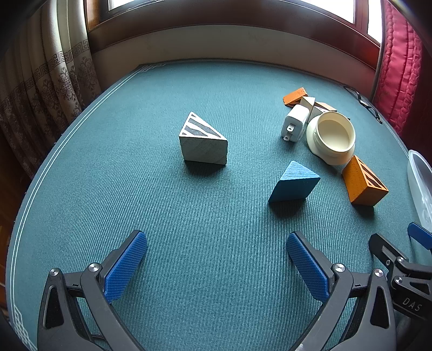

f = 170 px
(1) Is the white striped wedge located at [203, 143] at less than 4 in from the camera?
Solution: No.
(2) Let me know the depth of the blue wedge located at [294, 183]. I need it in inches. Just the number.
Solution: 4.2
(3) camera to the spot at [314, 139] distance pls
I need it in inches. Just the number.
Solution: 5.9
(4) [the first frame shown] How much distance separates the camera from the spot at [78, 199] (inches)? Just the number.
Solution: 5.0
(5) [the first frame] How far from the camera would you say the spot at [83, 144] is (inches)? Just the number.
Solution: 7.0
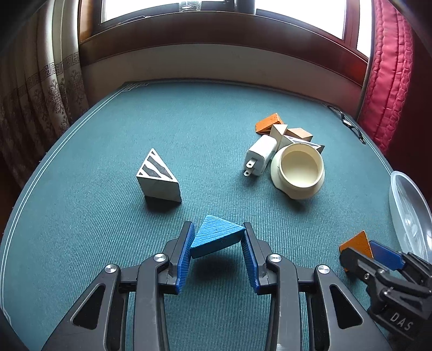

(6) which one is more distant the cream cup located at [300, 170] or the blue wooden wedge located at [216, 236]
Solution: cream cup
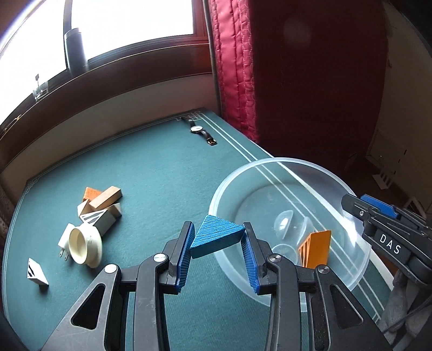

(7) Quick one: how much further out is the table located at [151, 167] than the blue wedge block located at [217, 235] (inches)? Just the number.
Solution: 8.2
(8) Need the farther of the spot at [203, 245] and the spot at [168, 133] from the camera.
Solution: spot at [168, 133]
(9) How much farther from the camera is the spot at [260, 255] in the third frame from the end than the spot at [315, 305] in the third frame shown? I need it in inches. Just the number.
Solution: 2.2
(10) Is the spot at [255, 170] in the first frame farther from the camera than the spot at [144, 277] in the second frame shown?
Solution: Yes.
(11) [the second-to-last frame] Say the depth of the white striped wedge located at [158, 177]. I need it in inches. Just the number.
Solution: 5.3
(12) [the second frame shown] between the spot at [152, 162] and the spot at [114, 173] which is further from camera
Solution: spot at [114, 173]
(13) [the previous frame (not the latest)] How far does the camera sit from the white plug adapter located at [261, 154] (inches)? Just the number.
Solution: 6.3
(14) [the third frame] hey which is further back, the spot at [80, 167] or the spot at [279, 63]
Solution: spot at [80, 167]
